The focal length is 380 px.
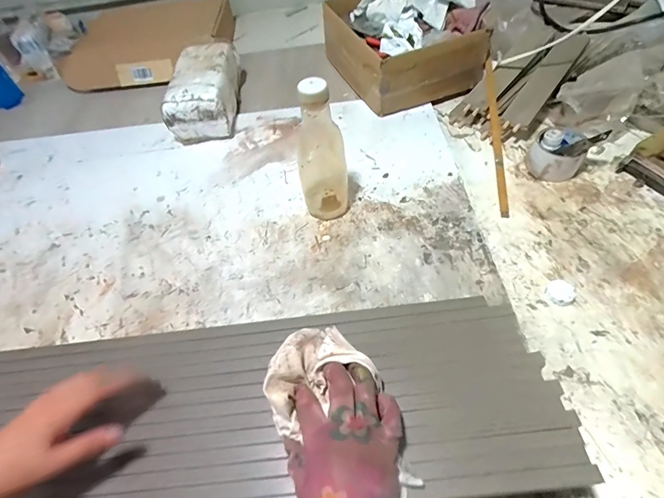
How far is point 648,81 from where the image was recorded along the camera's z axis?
2.190ft

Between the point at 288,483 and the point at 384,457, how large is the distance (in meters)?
0.10

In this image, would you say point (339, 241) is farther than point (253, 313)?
Yes

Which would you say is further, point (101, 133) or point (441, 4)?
point (101, 133)

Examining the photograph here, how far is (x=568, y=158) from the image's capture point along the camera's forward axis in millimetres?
633

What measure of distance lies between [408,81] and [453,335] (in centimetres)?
53.7

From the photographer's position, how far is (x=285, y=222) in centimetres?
65.4

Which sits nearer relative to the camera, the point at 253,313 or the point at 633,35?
the point at 253,313

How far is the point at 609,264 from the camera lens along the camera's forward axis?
561mm

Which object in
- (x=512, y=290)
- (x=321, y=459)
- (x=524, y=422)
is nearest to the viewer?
(x=321, y=459)

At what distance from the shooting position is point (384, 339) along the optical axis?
44.1 centimetres

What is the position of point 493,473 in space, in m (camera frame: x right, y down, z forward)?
(0.149, 0.207, 0.351)

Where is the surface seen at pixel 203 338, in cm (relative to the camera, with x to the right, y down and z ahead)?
(-15.9, 10.9, 46.3)

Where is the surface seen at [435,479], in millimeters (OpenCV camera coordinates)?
(96, 215, 353)

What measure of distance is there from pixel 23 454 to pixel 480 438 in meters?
0.41

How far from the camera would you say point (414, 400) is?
0.40 m

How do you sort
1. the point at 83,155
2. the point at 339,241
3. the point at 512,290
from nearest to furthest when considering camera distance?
the point at 512,290
the point at 339,241
the point at 83,155

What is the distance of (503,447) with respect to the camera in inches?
14.34

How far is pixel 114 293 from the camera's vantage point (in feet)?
1.96

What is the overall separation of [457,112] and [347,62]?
258 millimetres

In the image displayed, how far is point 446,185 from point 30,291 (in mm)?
741

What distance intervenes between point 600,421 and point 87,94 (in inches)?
54.90

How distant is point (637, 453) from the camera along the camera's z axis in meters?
0.42
